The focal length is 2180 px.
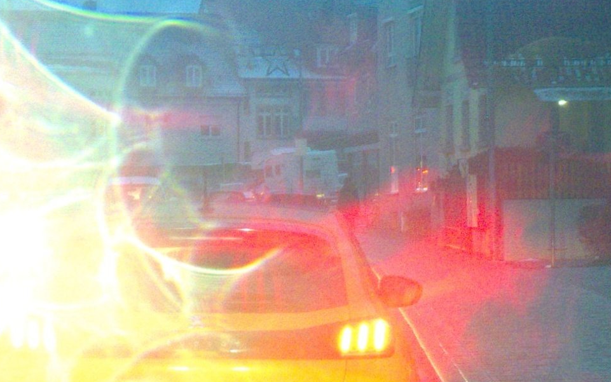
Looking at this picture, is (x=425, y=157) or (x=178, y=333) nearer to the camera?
(x=178, y=333)

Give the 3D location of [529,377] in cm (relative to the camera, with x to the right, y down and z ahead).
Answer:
(174, 144, 1698)

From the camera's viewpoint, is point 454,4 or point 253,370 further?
point 454,4

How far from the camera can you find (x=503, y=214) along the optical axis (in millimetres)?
42111

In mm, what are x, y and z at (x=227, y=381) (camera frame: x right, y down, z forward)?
(-275, 668, 7670)

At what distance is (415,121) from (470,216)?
22426 millimetres

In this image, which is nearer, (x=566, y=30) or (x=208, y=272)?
(x=208, y=272)

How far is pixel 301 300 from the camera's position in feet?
25.3

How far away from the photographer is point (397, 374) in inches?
308

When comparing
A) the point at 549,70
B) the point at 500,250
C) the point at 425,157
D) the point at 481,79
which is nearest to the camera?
the point at 500,250

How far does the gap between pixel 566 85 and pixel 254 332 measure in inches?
1793

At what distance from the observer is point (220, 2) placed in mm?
7664

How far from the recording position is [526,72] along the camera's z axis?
5291cm

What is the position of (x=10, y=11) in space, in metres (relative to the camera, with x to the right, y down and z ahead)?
(-6.61, -4.01, 48.79)

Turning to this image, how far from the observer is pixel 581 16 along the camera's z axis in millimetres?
54416

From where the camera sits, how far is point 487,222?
139ft

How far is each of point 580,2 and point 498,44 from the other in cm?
267

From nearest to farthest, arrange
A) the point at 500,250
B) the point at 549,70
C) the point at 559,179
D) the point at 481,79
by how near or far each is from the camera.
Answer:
the point at 559,179, the point at 500,250, the point at 549,70, the point at 481,79

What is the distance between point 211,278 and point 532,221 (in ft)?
112

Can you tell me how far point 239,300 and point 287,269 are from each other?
0.67 ft

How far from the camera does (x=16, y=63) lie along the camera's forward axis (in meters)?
48.3

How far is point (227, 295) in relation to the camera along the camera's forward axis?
25.2ft

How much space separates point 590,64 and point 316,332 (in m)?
46.5
